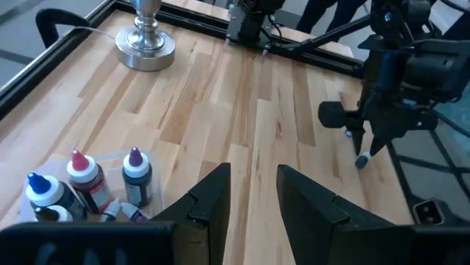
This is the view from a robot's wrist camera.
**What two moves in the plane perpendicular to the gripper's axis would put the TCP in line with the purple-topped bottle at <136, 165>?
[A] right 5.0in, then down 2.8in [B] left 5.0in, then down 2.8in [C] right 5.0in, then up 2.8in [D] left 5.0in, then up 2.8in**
B

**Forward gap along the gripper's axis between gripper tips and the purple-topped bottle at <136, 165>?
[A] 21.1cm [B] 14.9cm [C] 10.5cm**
B

